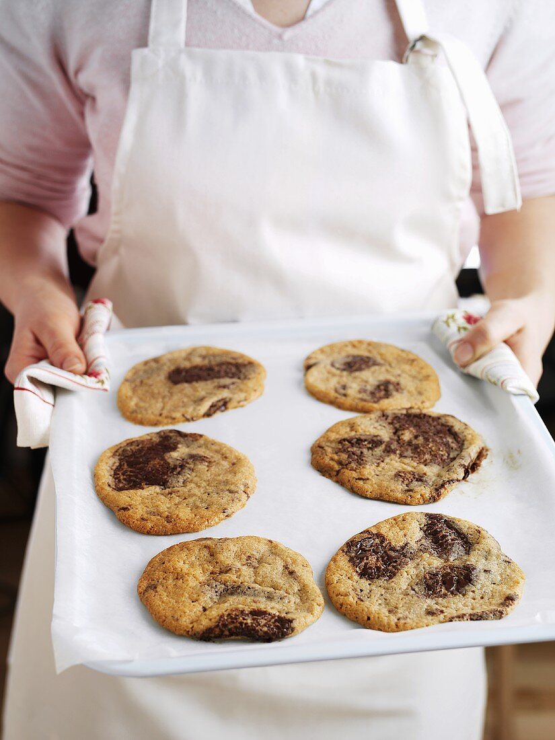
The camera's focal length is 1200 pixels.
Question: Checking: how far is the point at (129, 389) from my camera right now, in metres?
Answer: Its depth is about 0.812 metres.

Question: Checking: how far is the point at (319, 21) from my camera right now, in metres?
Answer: Its depth is about 0.838 metres.

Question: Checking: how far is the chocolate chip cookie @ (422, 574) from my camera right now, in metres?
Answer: Its depth is about 0.662 metres.

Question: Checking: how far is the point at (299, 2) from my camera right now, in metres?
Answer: Its depth is about 0.840 metres.

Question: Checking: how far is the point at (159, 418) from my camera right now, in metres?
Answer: Its depth is about 0.789 metres.

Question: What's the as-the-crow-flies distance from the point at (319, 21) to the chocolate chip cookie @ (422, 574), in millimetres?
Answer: Just about 400 millimetres.

